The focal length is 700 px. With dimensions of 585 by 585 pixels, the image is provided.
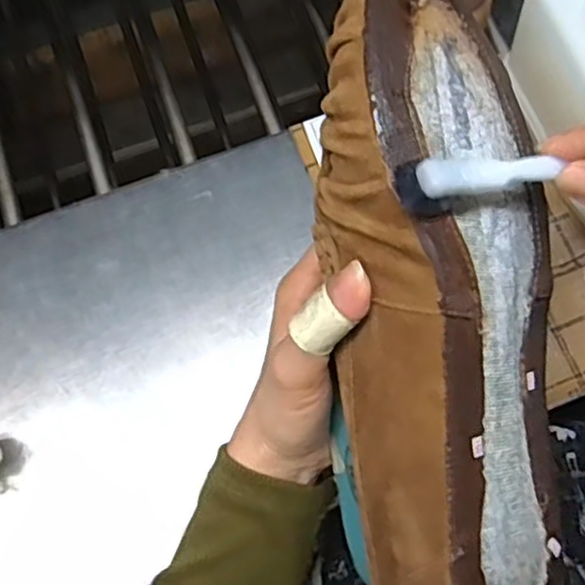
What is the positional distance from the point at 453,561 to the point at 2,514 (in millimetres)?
286

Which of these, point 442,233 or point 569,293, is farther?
point 569,293

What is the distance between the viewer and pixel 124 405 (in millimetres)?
446

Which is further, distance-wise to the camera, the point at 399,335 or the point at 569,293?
the point at 569,293

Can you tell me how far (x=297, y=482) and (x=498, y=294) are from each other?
0.13m

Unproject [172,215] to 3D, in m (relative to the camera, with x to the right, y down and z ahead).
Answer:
(-0.072, -0.053, 0.474)

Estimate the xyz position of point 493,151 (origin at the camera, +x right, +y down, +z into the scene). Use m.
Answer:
(0.087, -0.061, 0.285)

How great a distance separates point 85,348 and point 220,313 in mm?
82

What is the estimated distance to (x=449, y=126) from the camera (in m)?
0.27

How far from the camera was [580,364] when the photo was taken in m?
0.41

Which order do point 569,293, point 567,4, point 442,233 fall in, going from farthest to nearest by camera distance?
point 569,293, point 567,4, point 442,233

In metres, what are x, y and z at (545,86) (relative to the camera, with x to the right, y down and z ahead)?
(0.161, -0.130, 0.408)

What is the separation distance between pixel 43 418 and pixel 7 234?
4.88 inches

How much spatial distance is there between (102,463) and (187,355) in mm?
75

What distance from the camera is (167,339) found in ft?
1.48

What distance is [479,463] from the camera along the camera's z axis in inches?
10.67

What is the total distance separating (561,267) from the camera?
0.42 meters

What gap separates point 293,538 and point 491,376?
130mm

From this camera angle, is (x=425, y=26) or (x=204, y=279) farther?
(x=204, y=279)

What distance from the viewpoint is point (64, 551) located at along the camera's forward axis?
0.44m

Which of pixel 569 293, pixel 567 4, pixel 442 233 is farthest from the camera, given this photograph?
pixel 569 293

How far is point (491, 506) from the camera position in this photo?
27.2 centimetres

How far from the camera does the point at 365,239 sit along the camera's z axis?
0.27 m
